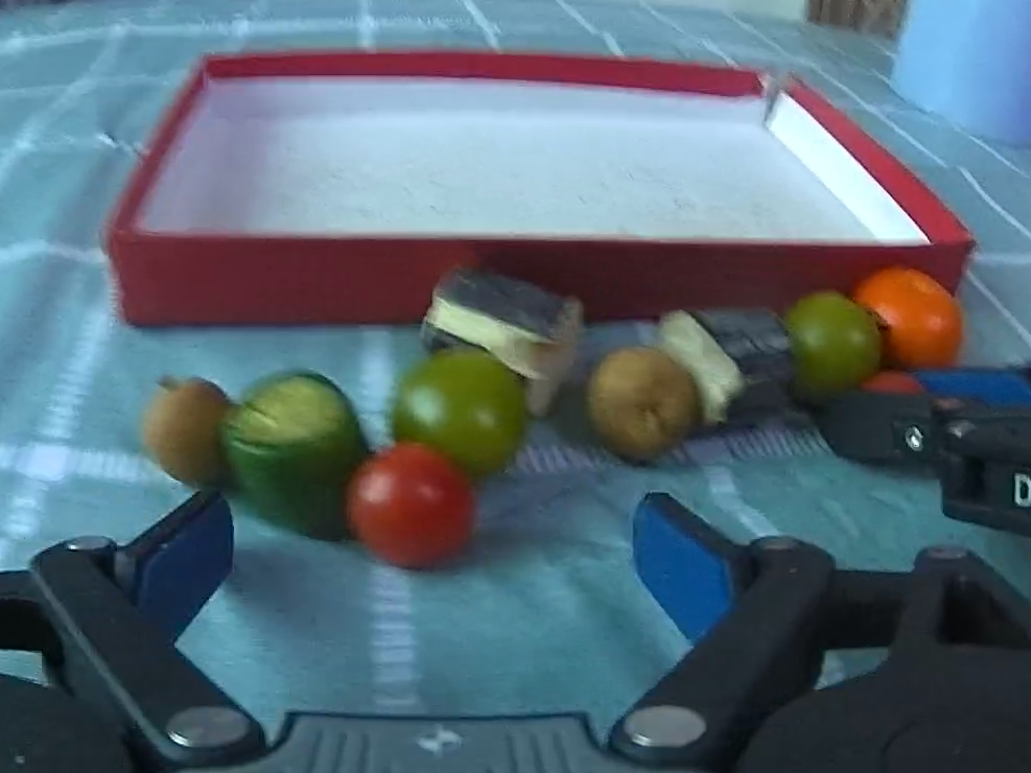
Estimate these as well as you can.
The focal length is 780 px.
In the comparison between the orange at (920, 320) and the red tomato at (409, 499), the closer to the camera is the red tomato.
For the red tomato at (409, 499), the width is 27 mm.
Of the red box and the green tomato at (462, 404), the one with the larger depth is the red box.
